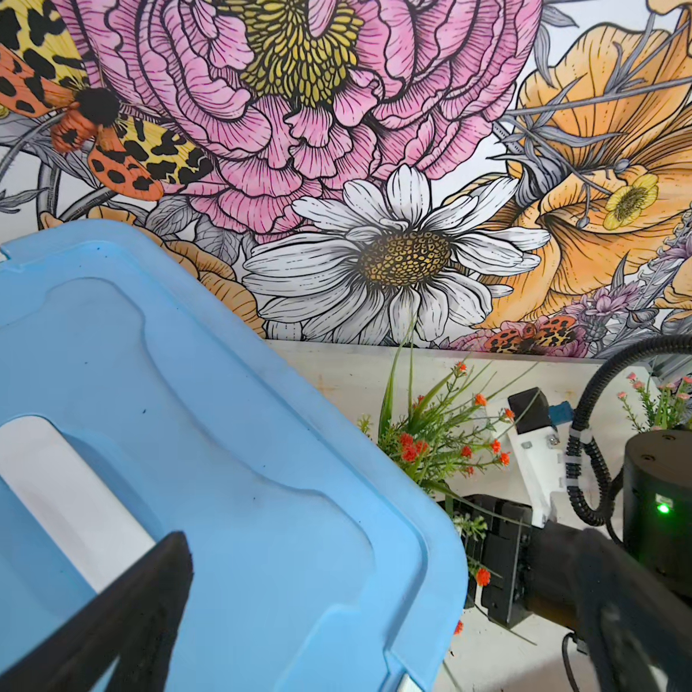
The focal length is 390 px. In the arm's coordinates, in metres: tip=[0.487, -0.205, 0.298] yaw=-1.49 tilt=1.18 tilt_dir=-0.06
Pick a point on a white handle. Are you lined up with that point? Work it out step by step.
White handle: pixel (56, 491)
Spot straight below the gripper: (310, 610)
Offset right in the picture ~ -0.117 m
Offset up in the picture ~ 0.038 m
Picture right, in the arm's axes = (cos(yaw), sin(yaw)) = (cos(-1.49), sin(-1.49)) = (0.081, -0.997)
Picture up, in the arm's axes = (-sin(yaw), cos(yaw)) = (0.997, 0.081)
Move = offset right * picture right + offset up * picture up = -0.117 * (0.081, -0.997) + 0.038 * (0.997, 0.081) = (0.028, 0.120) m
Goal = tip + move = (0.487, -0.205) + (0.028, 0.120) = (0.515, -0.085) m
Distance to move = sqrt(0.028**2 + 0.120**2) = 0.123 m
Lined up (within 0.02 m)? 0.123 >= 0.02, so no
